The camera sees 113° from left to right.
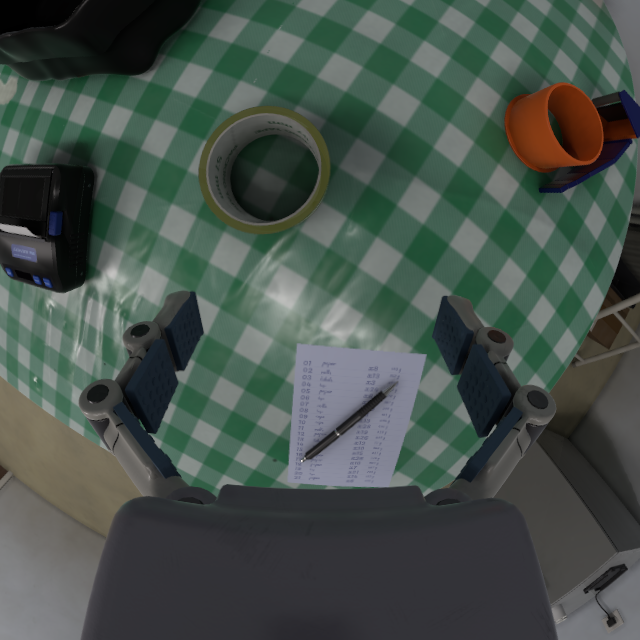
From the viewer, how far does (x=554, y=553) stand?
686 mm

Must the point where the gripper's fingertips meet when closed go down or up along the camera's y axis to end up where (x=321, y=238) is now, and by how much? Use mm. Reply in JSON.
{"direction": "up", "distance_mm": 66}

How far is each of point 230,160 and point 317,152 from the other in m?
0.085

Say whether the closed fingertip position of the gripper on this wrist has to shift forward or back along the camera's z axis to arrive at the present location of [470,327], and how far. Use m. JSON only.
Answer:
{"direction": "back", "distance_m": 0.027}

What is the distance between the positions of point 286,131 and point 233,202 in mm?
72

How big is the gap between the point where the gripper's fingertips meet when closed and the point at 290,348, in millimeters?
164

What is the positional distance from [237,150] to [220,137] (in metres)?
0.048

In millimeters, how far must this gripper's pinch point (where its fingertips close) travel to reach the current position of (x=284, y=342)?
162

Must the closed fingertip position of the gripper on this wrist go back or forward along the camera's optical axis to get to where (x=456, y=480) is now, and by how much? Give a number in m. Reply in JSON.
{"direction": "back", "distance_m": 0.068}

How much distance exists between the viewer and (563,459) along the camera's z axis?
990mm

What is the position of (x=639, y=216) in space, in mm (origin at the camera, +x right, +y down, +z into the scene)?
(960, -311, 595)

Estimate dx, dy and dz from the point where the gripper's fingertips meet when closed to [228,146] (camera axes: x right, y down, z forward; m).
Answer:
(-0.068, -0.127, 0.073)

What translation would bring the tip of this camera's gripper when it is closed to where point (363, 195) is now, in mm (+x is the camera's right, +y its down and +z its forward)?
(37, -101, 115)

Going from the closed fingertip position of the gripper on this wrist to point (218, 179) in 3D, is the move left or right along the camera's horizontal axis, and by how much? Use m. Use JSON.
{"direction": "left", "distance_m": 0.076}

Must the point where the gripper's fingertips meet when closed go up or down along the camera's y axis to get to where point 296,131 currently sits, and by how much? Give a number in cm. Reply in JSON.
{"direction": "up", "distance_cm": 13.6}

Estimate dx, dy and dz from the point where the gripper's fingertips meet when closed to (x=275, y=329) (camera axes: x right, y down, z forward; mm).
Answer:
(-40, 12, 153)

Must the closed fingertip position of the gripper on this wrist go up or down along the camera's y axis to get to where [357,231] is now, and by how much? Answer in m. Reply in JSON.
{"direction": "up", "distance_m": 0.072}

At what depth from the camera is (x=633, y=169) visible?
8.95 inches

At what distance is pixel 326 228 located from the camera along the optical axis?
0.264 m

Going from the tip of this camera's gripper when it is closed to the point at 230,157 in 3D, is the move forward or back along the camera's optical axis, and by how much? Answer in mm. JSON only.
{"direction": "forward", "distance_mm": 92}
